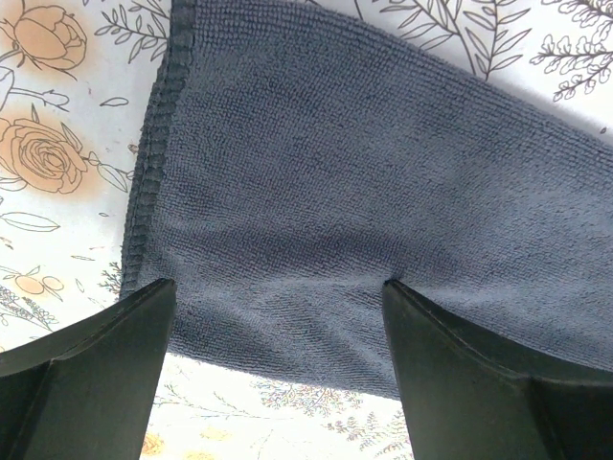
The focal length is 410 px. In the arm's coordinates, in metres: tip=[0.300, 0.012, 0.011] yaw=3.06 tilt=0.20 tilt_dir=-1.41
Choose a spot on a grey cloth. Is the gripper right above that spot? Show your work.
Grey cloth: at (347, 170)
Spot straight below the gripper: (278, 283)
Offset right in the image ≈ 0.020 m
Offset up in the image ≈ 0.045 m
Image right, in the arm's axes = (cos(yaw), sin(yaw)) = (cos(3.06), sin(3.06)) = (-0.997, 0.082)
Image up, in the arm's axes = (-sin(yaw), cos(yaw)) = (-0.082, -0.997)
Move = offset right × image right + offset up × image up = 0.020 × (-0.997, 0.082) + 0.045 × (-0.082, -0.997) = (-0.024, -0.043) m
Goal = tip + move = (0.300, 0.012) + (-0.024, -0.043) = (0.276, -0.031) m
Length of the move = √((-0.024)² + (-0.043)²) = 0.049 m
Lined up (within 0.02 m)? 0.049 ≥ 0.02, so no
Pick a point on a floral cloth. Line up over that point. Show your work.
Floral cloth: at (16, 79)
Spot straight below the gripper: (278, 283)
Offset right in the image ≈ -0.075 m
Offset up in the image ≈ 0.070 m
Image right, in the arm's axes = (cos(yaw), sin(yaw)) = (cos(3.06), sin(3.06)) = (-0.997, 0.082)
Image up, in the arm's axes = (-sin(yaw), cos(yaw)) = (-0.082, -0.997)
Move = offset right × image right + offset up × image up = -0.075 × (-0.997, 0.082) + 0.070 × (-0.082, -0.997) = (0.069, -0.076) m
Goal = tip + move = (0.300, 0.012) + (0.069, -0.076) = (0.369, -0.064) m
Length of the move = √(0.069² + (-0.076)²) = 0.103 m
Lined up before the move (within 0.02 m)? 0.103 ≥ 0.02, so no
